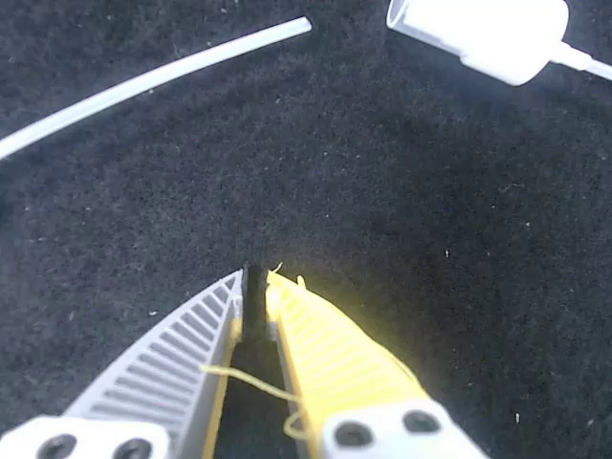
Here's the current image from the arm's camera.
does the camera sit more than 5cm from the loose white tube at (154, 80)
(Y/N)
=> Y
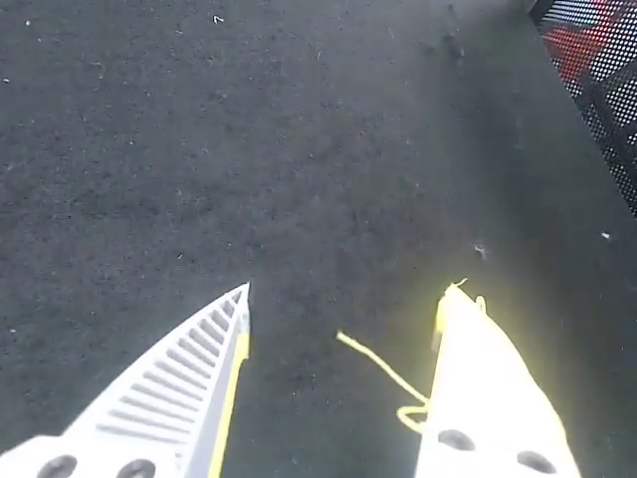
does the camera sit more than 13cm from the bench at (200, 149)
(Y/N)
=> Y
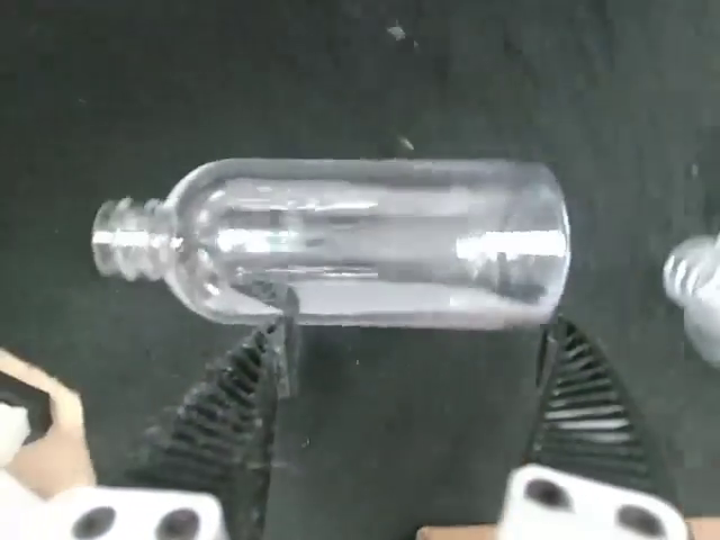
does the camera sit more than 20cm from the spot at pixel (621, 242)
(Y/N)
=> N
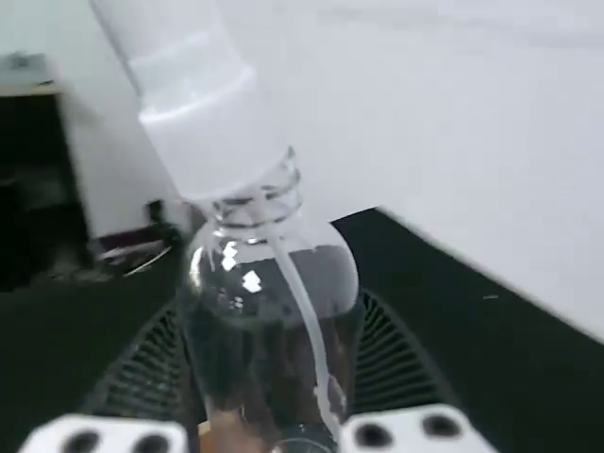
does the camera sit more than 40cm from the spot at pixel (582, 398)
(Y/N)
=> N
